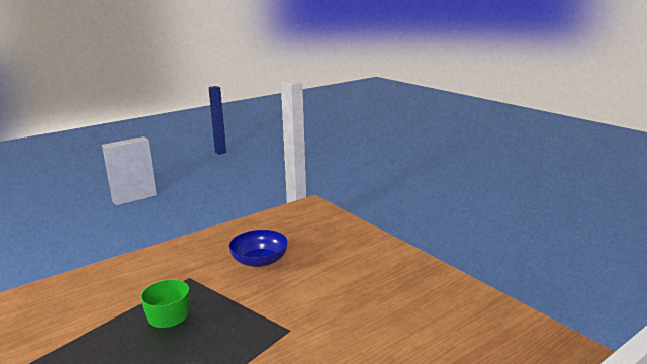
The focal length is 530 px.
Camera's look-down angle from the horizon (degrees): 22°
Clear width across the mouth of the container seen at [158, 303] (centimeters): 6.7 centimeters
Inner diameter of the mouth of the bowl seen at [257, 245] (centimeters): 10.1 centimeters
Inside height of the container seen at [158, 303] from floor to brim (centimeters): 3.4 centimeters
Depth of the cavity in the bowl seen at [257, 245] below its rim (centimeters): 3.0 centimeters
